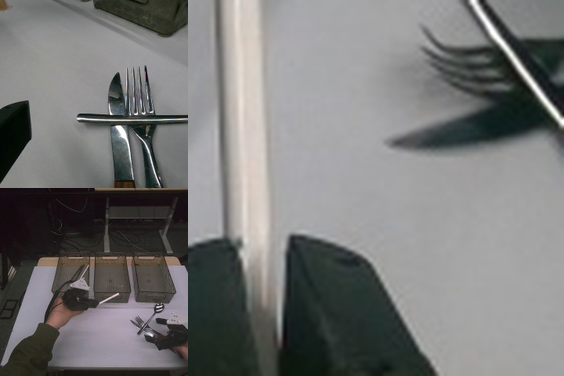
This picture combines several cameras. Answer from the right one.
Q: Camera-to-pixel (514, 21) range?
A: about 324 millimeters
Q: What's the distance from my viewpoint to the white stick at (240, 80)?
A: about 112 millimeters
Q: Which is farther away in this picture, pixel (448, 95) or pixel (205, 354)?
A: pixel (448, 95)
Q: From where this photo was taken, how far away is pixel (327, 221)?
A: about 253 millimeters
